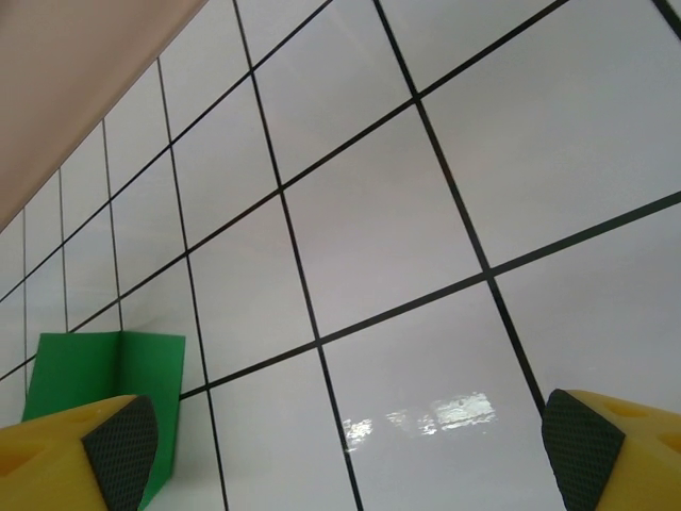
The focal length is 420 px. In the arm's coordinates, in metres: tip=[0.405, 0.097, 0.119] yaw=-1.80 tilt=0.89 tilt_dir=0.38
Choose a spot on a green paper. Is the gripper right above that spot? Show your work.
Green paper: at (81, 369)
Going straight down, the gripper lands at: (495, 384)
Gap right in the image ≈ -0.306 m
Gap up in the image ≈ 0.007 m
Image right, in the arm's axes = (cos(yaw), sin(yaw)) = (cos(-1.80), sin(-1.80)) = (-0.227, -0.974)
Image up, in the arm's axes = (-sin(yaw), cos(yaw)) = (0.974, -0.227)
Move = gap right × image right + gap up × image up = -0.306 × (-0.227, -0.974) + 0.007 × (0.974, -0.227) = (0.076, 0.296) m
Goal = tip + move = (0.405, 0.097) + (0.076, 0.296) = (0.481, 0.393) m
Distance to move = √(0.076² + 0.296²) = 0.306 m
Lined up (within 0.02 m)? 0.306 ≥ 0.02, so no
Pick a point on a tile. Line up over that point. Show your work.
Tile: at (566, 119)
Going straight down, the gripper lands at: (495, 384)
Gap right in the image ≈ 0.042 m
Gap up in the image ≈ 0.108 m
Image right, in the arm's axes = (cos(yaw), sin(yaw)) = (cos(-1.80), sin(-1.80)) = (-0.227, -0.974)
Image up, in the arm's axes = (-sin(yaw), cos(yaw)) = (0.974, -0.227)
Move = gap right × image right + gap up × image up = 0.042 × (-0.227, -0.974) + 0.108 × (0.974, -0.227) = (0.096, -0.065) m
Goal = tip + move = (0.405, 0.097) + (0.096, -0.065) = (0.501, 0.032) m
Distance to move = √(0.096² + (-0.065)²) = 0.116 m
Lined up to begin with (within 0.02 m)? 0.116 ≥ 0.02, so no
